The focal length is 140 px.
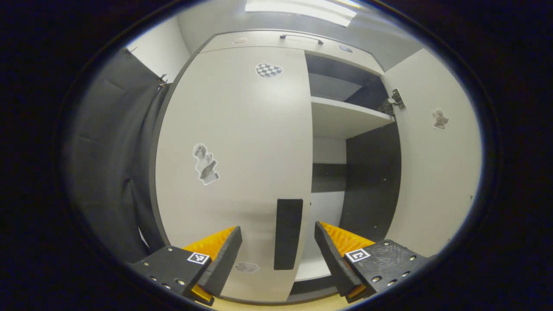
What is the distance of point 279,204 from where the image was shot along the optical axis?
0.148 metres

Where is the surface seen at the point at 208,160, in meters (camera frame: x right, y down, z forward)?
(-0.093, 0.003, 0.177)

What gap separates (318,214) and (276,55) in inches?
22.85

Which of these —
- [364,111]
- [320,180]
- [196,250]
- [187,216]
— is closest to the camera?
[196,250]

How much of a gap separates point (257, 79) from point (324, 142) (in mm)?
372

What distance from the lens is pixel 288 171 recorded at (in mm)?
187

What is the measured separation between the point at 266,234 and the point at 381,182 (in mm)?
338

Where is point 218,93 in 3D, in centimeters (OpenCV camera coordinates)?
(-9.0, -11.7, 18.6)

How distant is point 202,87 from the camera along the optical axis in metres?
0.184

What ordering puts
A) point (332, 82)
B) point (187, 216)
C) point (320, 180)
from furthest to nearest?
1. point (320, 180)
2. point (332, 82)
3. point (187, 216)

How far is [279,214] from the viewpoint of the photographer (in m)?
0.148

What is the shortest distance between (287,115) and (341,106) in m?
0.124

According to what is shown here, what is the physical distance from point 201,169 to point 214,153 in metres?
0.034

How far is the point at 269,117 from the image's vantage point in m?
0.190

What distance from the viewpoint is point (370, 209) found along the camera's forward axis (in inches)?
12.78

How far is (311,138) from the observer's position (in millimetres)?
194

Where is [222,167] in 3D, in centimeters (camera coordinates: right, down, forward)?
(-7.2, 1.5, 17.8)

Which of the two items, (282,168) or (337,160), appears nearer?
(282,168)

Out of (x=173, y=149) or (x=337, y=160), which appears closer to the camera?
(x=173, y=149)

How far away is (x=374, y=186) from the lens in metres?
0.327

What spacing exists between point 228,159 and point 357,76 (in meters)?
0.417

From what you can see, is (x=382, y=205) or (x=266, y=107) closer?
(x=266, y=107)

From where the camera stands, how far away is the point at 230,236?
0.367 ft
